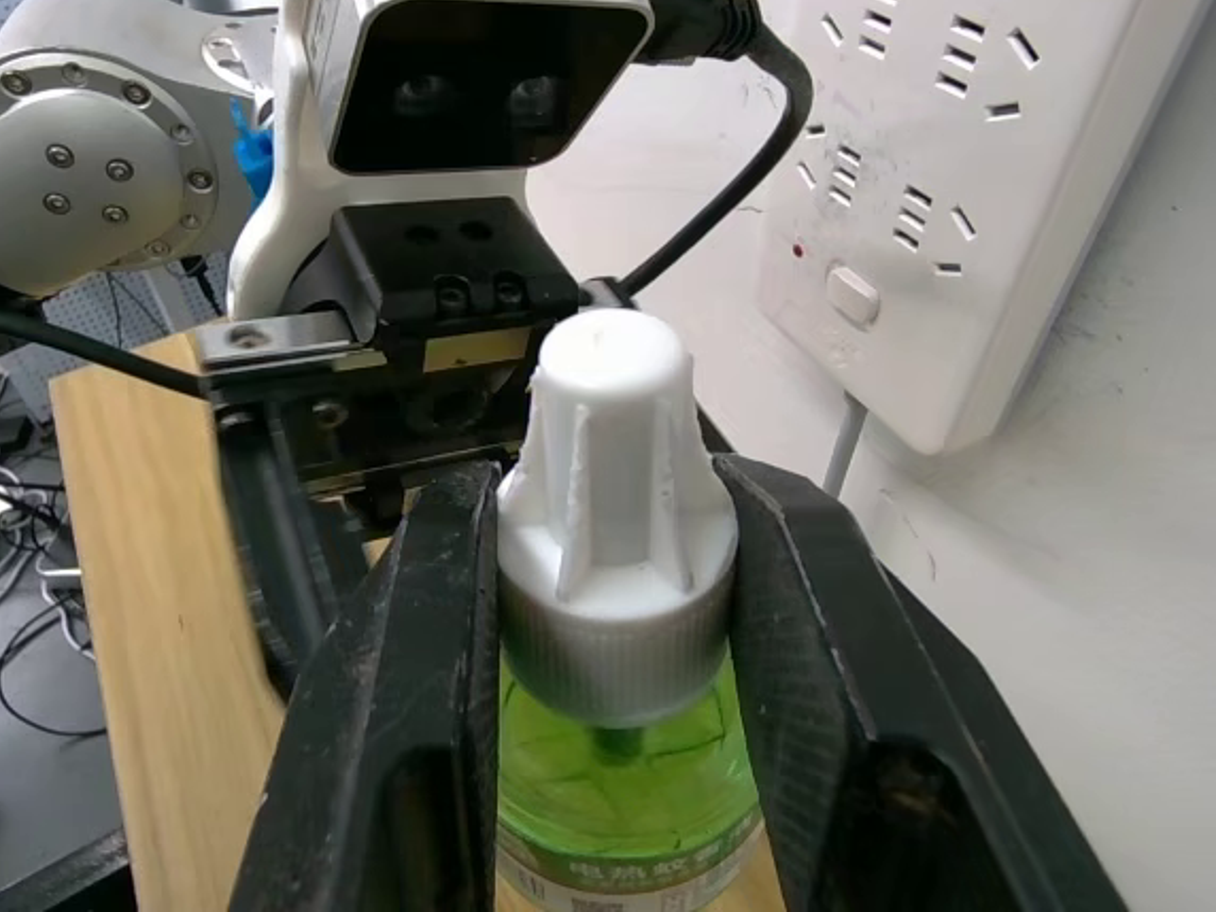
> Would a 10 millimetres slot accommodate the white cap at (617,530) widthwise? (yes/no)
no
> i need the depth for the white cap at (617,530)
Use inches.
3.1 inches.
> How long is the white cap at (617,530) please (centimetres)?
I'd say 4.3 centimetres.
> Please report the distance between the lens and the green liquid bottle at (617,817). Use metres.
Around 0.095 metres.
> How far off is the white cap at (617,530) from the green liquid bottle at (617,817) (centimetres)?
I get 3.9 centimetres.
